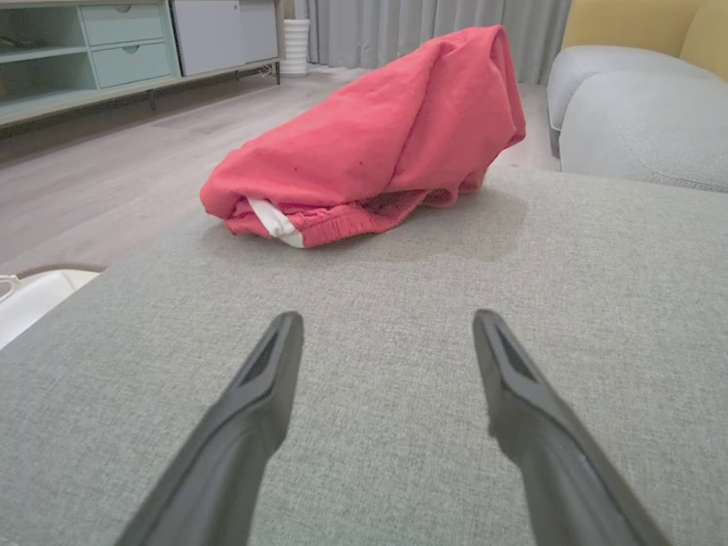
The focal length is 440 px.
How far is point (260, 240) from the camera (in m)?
0.30
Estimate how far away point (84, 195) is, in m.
1.23
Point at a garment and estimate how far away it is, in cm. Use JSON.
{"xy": [395, 146], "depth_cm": 27.6}
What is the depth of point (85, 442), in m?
0.18
